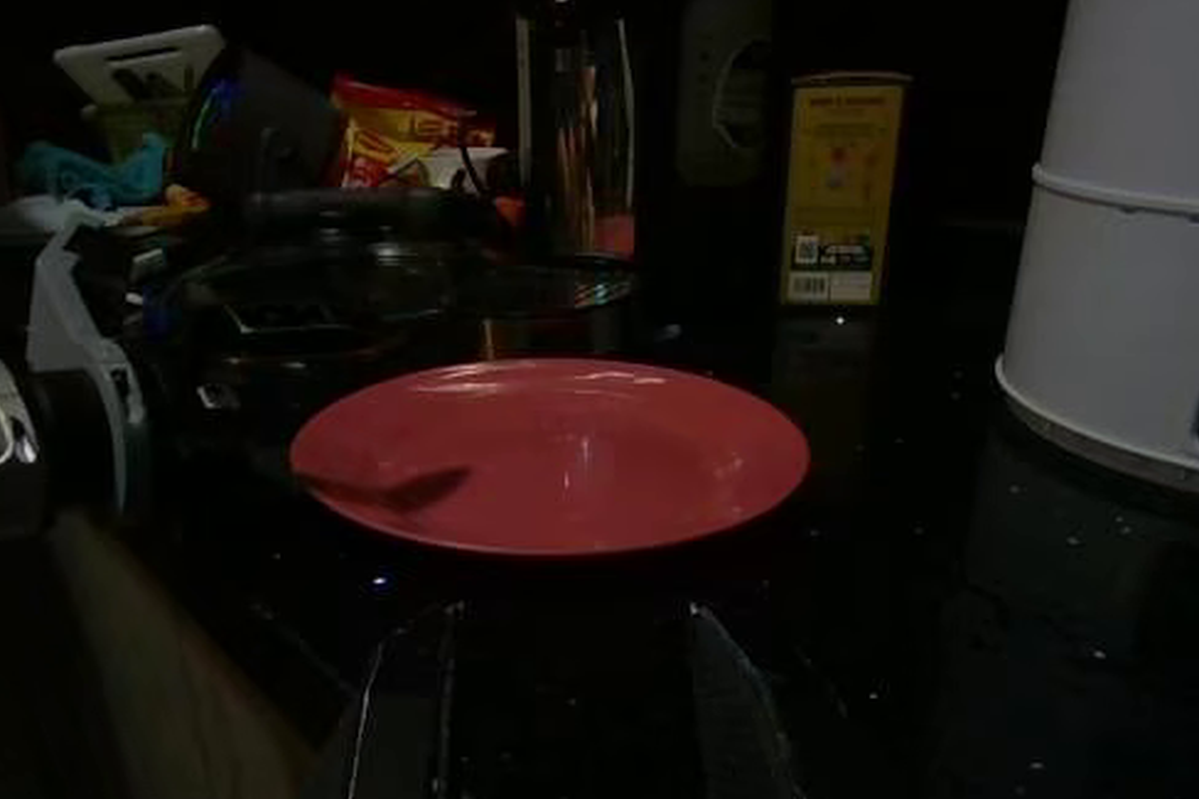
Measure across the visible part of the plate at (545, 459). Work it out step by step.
Physical size ≈ 21.0 cm
Opposite edges: (288, 459), (809, 459)
Size in pixels = 809 - 288 = 521 px
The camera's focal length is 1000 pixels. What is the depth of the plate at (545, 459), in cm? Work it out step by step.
Distance from the camera = focal length * physical size / size in pixels = 1000 * 21.0 / 521 = 40.3 cm
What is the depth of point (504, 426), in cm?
48.0
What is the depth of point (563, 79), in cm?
59.0
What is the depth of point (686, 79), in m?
0.582
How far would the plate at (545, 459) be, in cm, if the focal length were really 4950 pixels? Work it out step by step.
Distance from the camera = focal length * physical size / size in pixels = 4950 * 21.0 / 521 = 199.5 cm
